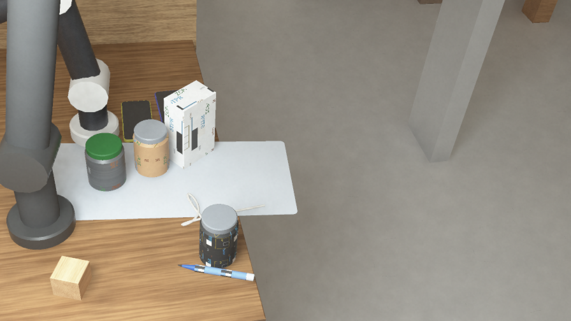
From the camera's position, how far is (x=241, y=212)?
56.56 inches

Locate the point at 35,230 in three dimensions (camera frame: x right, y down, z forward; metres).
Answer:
(-0.482, 0.134, 1.302)

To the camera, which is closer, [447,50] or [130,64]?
[130,64]

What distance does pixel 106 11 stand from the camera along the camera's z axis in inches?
70.29

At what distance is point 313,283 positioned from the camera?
7.496ft

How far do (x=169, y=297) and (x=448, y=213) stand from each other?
1.576 meters

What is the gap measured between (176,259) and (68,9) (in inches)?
21.01

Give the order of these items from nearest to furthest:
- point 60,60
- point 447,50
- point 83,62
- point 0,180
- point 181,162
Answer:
point 0,180, point 83,62, point 181,162, point 60,60, point 447,50

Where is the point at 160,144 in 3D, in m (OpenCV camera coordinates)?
(-0.263, -0.034, 1.430)

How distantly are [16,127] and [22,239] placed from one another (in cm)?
26.4

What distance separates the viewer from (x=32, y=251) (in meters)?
1.307

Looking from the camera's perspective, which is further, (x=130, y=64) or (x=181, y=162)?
(x=130, y=64)

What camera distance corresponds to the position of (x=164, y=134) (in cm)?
142.9

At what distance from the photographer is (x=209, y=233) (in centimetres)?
125.5

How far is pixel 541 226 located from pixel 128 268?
182.1 cm

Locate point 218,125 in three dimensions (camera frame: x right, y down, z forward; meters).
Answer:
(-0.281, -0.149, 2.848)

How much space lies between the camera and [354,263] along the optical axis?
236.4 centimetres

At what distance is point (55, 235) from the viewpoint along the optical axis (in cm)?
130.1

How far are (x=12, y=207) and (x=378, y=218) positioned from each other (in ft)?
4.921

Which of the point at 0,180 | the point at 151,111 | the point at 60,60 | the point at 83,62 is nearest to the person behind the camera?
the point at 0,180

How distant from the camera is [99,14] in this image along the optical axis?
5.857 feet

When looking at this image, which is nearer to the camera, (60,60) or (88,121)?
(88,121)

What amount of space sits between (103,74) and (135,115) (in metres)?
0.177
